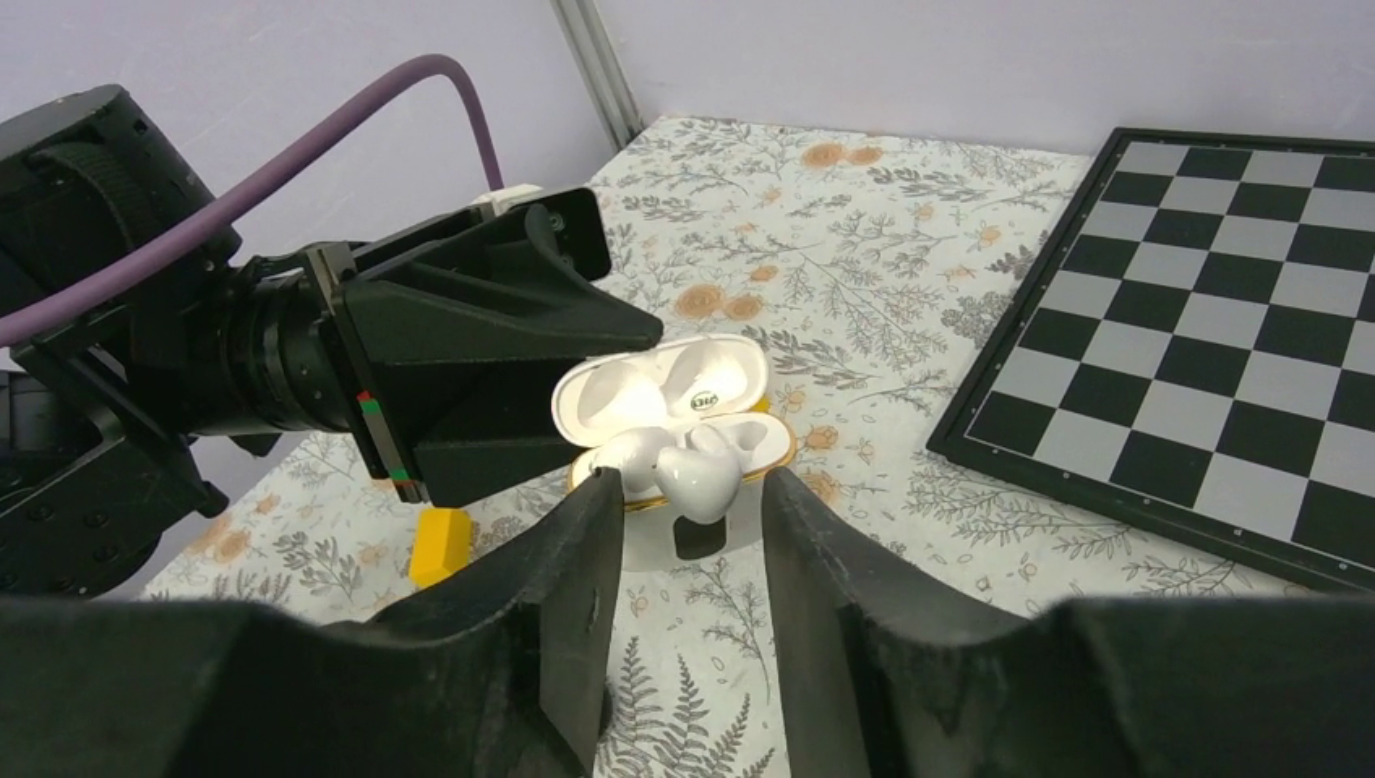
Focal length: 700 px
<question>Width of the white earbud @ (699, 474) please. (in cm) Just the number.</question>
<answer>1.8</answer>
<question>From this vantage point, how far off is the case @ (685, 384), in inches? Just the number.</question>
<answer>6.8</answer>
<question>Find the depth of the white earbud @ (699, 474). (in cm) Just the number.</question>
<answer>14.7</answer>
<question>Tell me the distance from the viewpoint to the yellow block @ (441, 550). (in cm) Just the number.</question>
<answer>43.3</answer>
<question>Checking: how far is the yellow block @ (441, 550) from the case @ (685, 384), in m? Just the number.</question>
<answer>0.318</answer>
